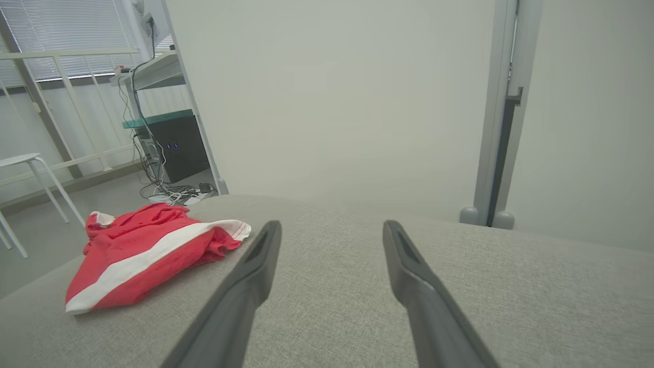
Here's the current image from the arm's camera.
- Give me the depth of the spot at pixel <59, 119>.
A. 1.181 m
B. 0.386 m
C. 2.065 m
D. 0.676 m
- C
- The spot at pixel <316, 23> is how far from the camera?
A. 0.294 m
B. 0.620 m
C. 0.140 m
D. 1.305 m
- B
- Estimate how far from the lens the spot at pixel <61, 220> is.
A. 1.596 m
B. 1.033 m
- A
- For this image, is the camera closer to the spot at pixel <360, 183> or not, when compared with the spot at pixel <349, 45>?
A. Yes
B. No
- B
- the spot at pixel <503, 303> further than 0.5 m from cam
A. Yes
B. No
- B
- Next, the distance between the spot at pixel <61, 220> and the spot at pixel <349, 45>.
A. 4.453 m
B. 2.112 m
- B
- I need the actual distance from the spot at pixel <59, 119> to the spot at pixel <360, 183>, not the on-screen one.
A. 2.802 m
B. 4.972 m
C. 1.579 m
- A
